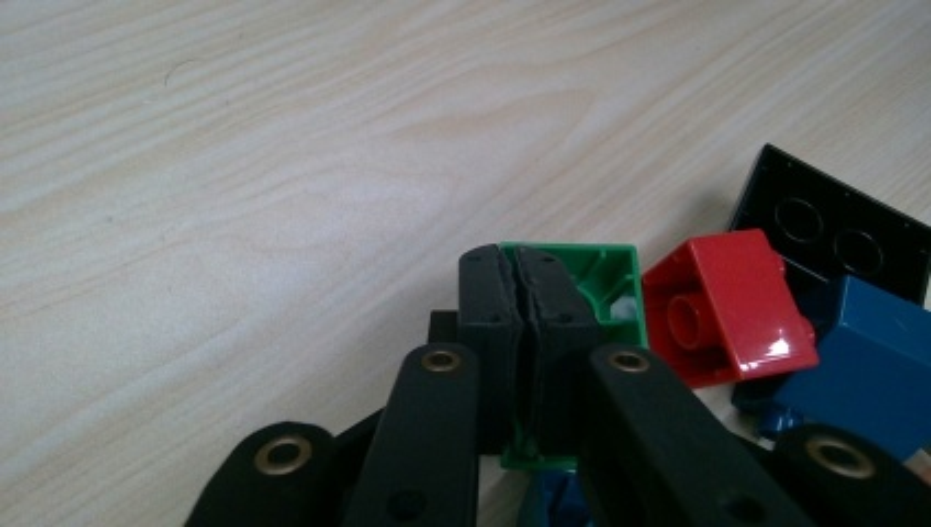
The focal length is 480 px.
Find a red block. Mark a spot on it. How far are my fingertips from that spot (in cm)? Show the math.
Where the fingertips would meet: at (505, 295), depth ≈ 11.4 cm
Red block: at (730, 306), depth ≈ 10.1 cm
Ahead = object depth − fingertip depth = 10.1 − 11.4 = -1.3 cm
Right of the fingertips ≈ 4.7 cm
Down from the fingertips ≈ 0.2 cm
Total distance = √(ahead² + right² + down²) = √((-1.3)² + 4.7² + 0.2²) = 4.9 cm
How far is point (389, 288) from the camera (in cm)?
12.8
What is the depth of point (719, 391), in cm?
12.6
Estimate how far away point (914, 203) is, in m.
0.154
